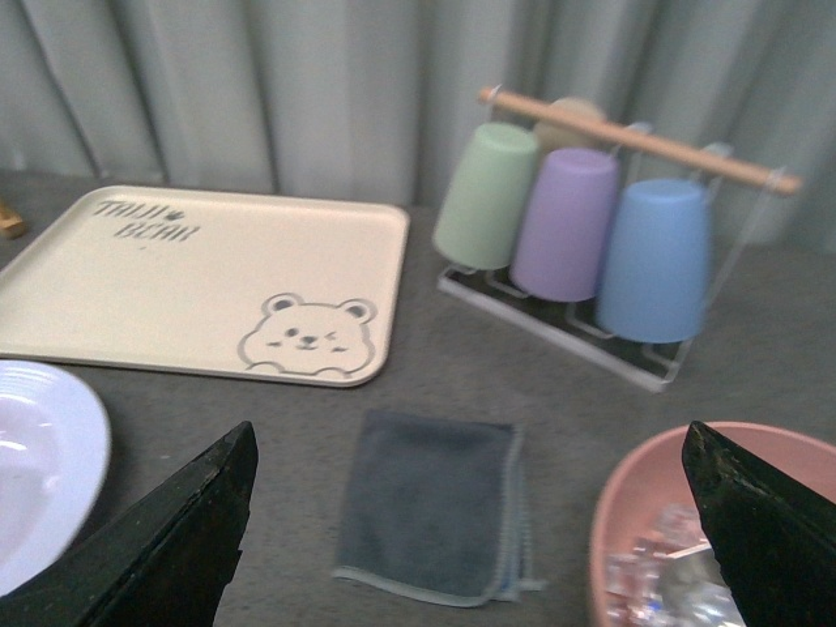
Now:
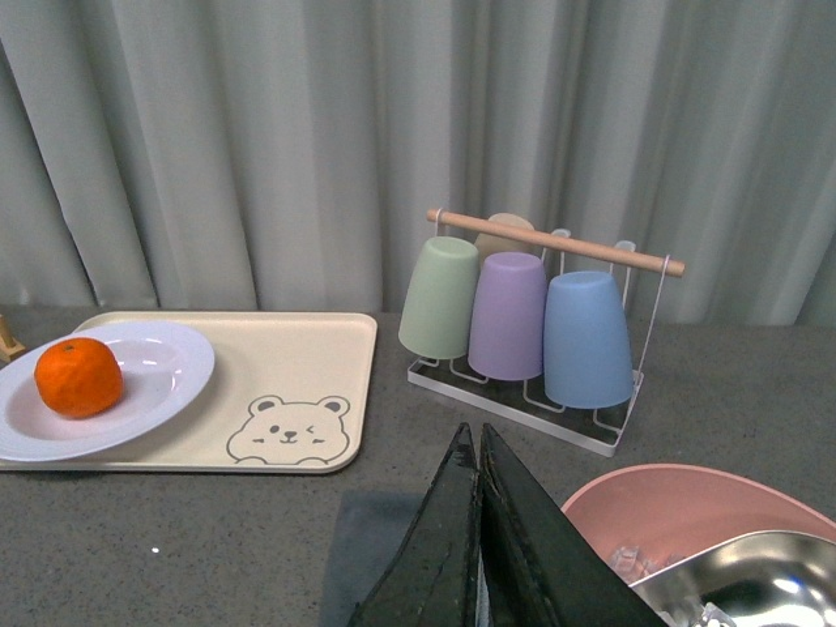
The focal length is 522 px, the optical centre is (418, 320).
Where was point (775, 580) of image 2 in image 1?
out of view
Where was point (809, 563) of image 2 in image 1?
out of view
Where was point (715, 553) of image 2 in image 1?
out of view
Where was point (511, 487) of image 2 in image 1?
on the gripper
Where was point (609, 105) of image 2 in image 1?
out of view
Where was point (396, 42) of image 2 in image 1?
out of view
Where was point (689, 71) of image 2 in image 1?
out of view
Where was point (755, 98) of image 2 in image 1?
out of view
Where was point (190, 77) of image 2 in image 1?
out of view
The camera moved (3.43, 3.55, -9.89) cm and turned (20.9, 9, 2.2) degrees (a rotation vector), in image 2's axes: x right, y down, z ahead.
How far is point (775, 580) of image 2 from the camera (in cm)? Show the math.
Match in image 1: out of view, so can't triangulate
Estimated depth ~ 29.2 cm
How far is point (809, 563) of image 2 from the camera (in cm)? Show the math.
Match in image 1: out of view, so can't triangulate
Estimated depth ~ 28.7 cm
